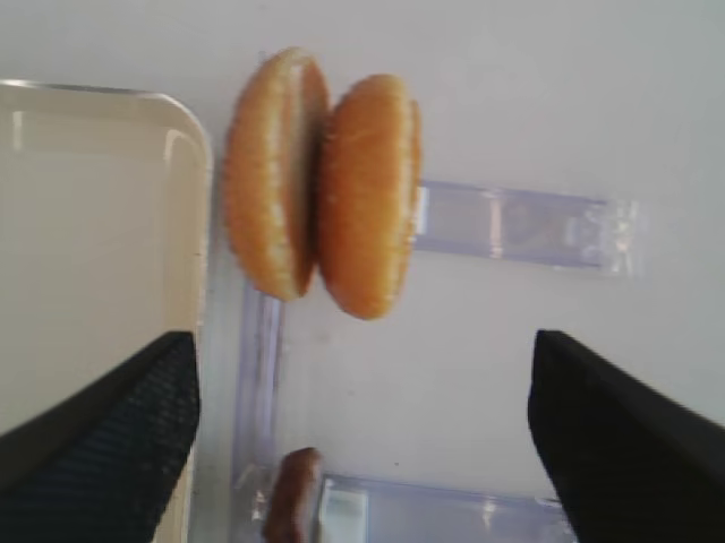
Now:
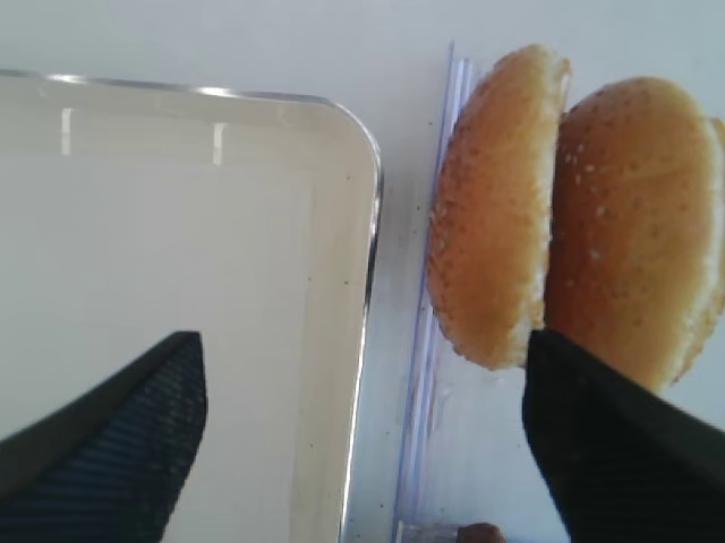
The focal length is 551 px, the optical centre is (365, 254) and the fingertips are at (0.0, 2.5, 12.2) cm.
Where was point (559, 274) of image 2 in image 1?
[317, 218]
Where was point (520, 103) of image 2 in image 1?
[262, 84]
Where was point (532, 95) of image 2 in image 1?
[269, 77]
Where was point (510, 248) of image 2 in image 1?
[253, 187]
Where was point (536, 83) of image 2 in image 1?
[273, 69]
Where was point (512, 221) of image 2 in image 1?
[252, 166]
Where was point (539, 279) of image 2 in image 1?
[277, 210]
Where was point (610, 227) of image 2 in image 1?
[339, 178]
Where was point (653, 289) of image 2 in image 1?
[363, 219]
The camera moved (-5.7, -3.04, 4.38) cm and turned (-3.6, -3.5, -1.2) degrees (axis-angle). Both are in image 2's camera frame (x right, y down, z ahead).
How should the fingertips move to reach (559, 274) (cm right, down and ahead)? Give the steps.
In image 1: (317, 218)
Lens distortion: small
Corrected for the turn = (317, 218) rotated by (3.6, 3.5, 1.2) degrees = (352, 183)
Parallax in x = 352 - 559 = -207 px
Pixels from centre = 352 - 365 = -13 px
Depth = (focal length * move right - pixels from centre * move ahead) / parallax = (551 * (-5.7) - (-13) * 4.38) / (-207) = (-3140.7 - (-56.94)) / (-207) = -3083.76 / (-207) = 14.9 cm
Right of the camera = (x - centre x) * depth / focal length = (559 - 365) * 14.9 / 551 = 5.2 cm
Down from the camera = (y - centre y) * depth / focal length = (274 - 254) * 14.9 / 551 = 0.5 cm
From the fingertips = (right, down, depth) - fingertips = (5.2, 0.5, 14.9) - (0.0, 2.5, 12.2) = (5.2, -2.0, 2.7) cm
Between the fingers? no
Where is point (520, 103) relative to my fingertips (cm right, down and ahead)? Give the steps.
In image 1: (262, 84)
Lens distortion: small
Corrected for the turn = (262, 84) rotated by (3.6, 3.5, 1.2) degrees = (299, 45)
Parallax in x = 299 - 520 = -221 px
Pixels from centre = 299 - 365 = -66 px
Depth = (focal length * move right - pixels from centre * move ahead) / parallax = (551 * (-5.7) - (-66) * 4.38) / (-221) = (-3140.7 - (-289.08)) / (-221) = -2851.62 / (-221) = 12.9 cm
Right of the camera = (x - centre x) * depth / focal length = (520 - 365) * 12.9 / 551 = 3.6 cm
Down from the camera = (y - centre y) * depth / focal length = (103 - 254) * 12.9 / 551 = -3.5 cm
From the fingertips = (right, down, depth) - fingertips = (3.6, -3.5, 12.9) - (0.0, 2.5, 12.2) = (3.6, -6.0, 0.7) cm
Between the fingers? no
